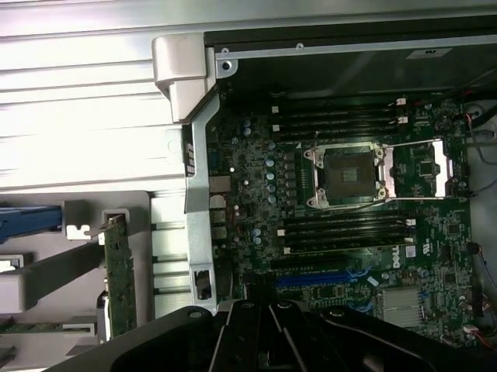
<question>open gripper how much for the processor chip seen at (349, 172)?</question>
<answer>Something like 0.057 m.</answer>
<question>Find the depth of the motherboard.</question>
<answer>About 0.353 m from the camera.</answer>
